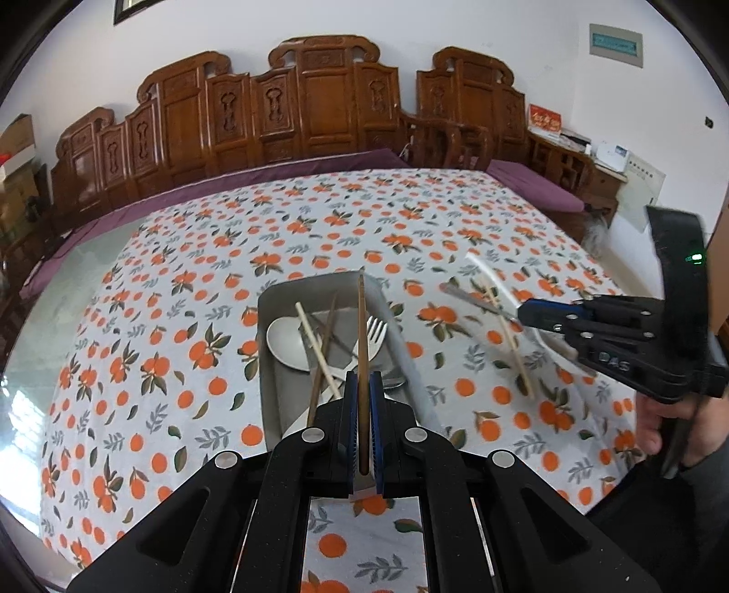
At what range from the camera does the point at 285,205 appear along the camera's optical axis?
52.8cm

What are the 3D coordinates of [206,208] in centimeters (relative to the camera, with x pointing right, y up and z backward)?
(-37.0, 23.8, -55.0)

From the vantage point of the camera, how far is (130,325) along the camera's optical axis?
11.89 inches

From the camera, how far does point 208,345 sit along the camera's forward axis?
285 millimetres

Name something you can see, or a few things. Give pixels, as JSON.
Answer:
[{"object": "brown chopstick", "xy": [361, 346]}]

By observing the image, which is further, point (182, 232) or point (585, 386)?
point (182, 232)

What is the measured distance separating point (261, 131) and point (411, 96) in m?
0.76

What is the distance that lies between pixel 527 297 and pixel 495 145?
1.38m

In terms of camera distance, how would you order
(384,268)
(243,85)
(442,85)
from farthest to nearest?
(442,85)
(243,85)
(384,268)

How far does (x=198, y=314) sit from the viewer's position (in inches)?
12.56

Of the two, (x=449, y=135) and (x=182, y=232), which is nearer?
(x=182, y=232)

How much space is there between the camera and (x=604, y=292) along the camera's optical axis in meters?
0.36

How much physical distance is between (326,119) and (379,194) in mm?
838

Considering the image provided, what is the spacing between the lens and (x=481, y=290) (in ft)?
1.16

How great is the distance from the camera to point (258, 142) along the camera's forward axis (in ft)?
3.46

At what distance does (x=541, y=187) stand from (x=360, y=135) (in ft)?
2.84

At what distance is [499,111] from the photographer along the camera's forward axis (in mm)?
1142

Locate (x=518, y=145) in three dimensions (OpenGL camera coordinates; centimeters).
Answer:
(90.0, 96.3, -124.6)
